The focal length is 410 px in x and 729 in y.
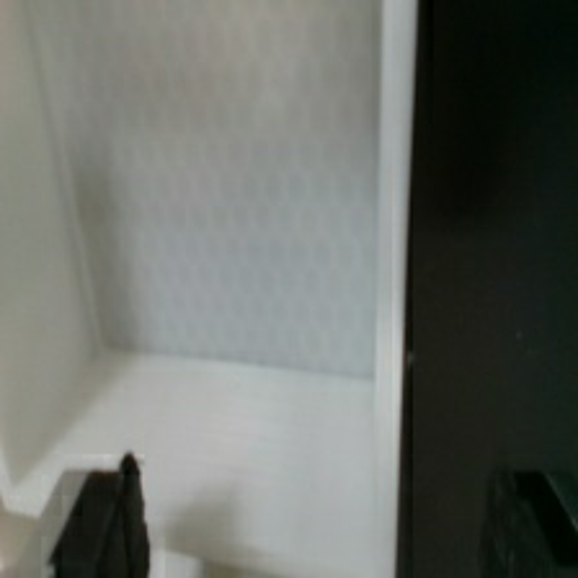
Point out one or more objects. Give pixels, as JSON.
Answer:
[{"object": "wall", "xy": [401, 259]}]

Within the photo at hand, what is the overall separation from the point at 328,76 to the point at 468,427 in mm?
72

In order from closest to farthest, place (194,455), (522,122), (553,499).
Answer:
(553,499)
(522,122)
(194,455)

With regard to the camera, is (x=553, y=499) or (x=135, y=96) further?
(x=135, y=96)

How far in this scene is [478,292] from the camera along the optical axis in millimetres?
111

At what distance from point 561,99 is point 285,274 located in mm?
73

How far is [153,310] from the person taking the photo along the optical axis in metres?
0.137

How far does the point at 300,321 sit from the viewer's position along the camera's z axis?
12.5 cm

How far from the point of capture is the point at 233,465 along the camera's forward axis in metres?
0.118

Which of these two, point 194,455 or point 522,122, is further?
point 194,455

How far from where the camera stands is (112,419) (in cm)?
13.3

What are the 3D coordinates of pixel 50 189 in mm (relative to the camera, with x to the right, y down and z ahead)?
(-76, -17, 128)

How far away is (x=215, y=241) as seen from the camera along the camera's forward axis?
0.407ft

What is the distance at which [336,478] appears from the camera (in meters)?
0.112

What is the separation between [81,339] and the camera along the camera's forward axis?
142 mm

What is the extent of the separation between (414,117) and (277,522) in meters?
0.069

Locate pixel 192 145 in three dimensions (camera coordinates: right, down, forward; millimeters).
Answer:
(-29, -22, 117)

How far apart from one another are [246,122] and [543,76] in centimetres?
7.2
